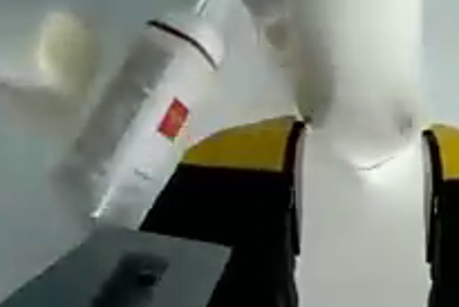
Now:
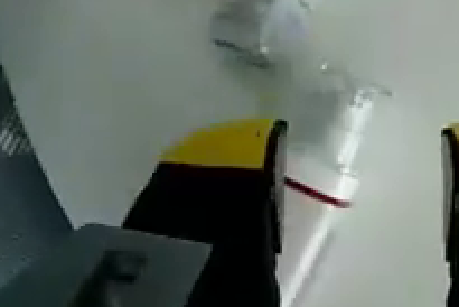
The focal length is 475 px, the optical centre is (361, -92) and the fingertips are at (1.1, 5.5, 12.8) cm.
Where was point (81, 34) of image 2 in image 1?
out of view
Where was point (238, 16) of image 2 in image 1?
[74, 181]
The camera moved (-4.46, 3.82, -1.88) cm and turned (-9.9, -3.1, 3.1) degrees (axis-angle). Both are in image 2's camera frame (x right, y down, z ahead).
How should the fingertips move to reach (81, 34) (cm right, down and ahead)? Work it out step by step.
In image 1: out of view, so can't triangulate
Estimated depth ≈ 19.9 cm
Right of the camera ≈ -13.8 cm
Down from the camera ≈ 6.2 cm
Offset = (right, down, depth) − fingertips = (-13.8, 6.2, 19.9) − (1.1, 5.5, 12.8) = (-14.9, 0.7, 7.1) cm
Between the fingers? no
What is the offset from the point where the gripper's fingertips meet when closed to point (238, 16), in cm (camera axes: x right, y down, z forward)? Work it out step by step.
In image 1: (74, 181)
Lens distortion: too large to triangulate
Estimated depth ≈ 16.2 cm
Right of the camera ≈ -4.4 cm
Down from the camera ≈ 3.8 cm
Offset = (right, down, depth) − fingertips = (-4.4, 3.8, 16.2) − (1.1, 5.5, 12.8) = (-5.5, -1.7, 3.4) cm
Between the fingers? no
